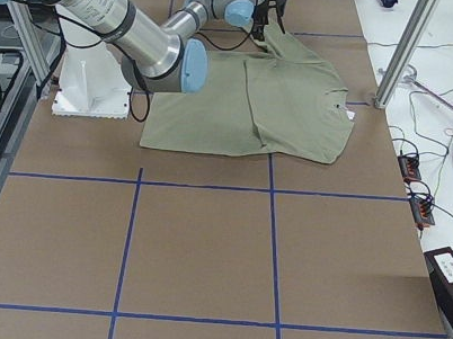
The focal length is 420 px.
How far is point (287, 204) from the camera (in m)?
1.214
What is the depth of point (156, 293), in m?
1.052
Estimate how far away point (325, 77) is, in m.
1.530
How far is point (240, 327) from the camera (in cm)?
100.3
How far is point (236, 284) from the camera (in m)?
1.066
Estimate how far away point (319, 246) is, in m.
1.131
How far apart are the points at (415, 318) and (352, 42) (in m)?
1.112
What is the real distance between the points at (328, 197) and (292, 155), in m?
0.178
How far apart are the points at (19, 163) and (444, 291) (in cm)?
126.5
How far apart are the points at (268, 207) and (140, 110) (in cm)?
56.9
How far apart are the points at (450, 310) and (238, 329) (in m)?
0.576
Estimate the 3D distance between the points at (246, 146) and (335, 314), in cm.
57.4
